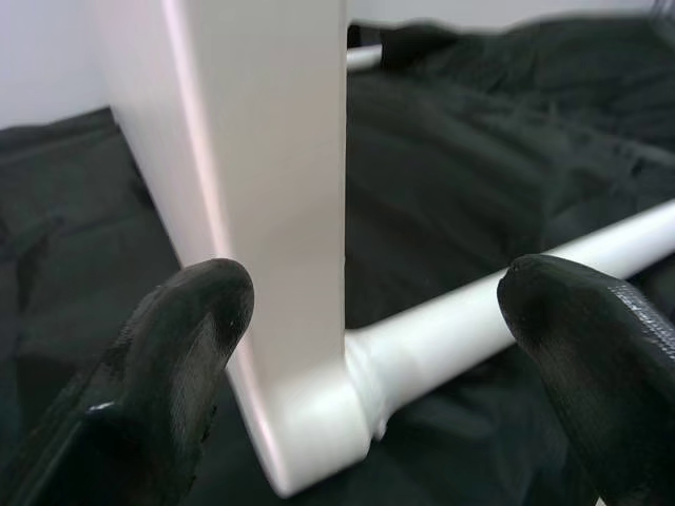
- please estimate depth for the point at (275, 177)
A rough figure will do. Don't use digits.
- One hundred sixteen millimetres.
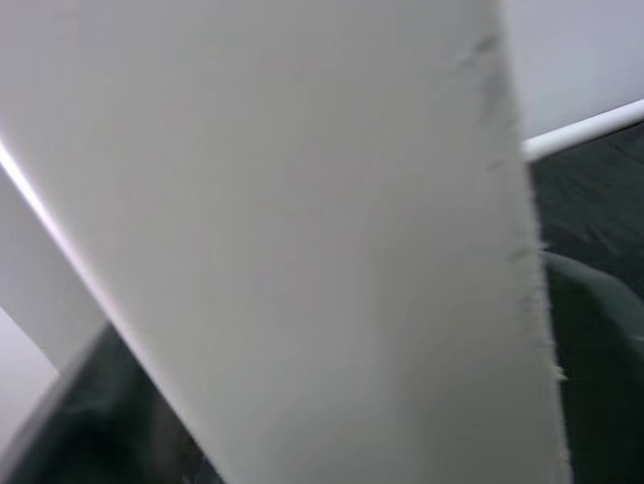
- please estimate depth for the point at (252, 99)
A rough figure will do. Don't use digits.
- Forty-eight millimetres.
